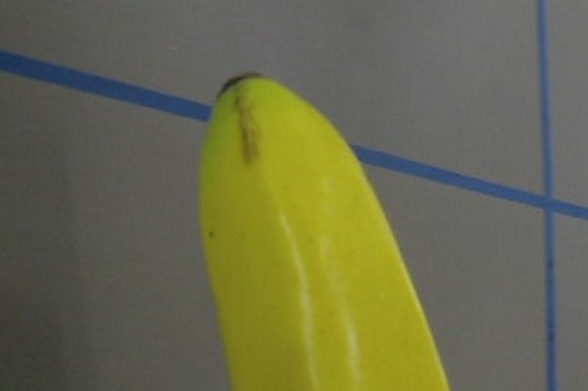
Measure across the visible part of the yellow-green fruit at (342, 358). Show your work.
Real size ~ 4.2 cm
Endpoints: (231, 377), (434, 344)
Size in the image = sqrt((434 - 231)**2 + (377 - 344)**2) = 206 px
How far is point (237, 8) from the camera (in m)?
0.41
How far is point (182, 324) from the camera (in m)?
0.37
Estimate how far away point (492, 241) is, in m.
0.51
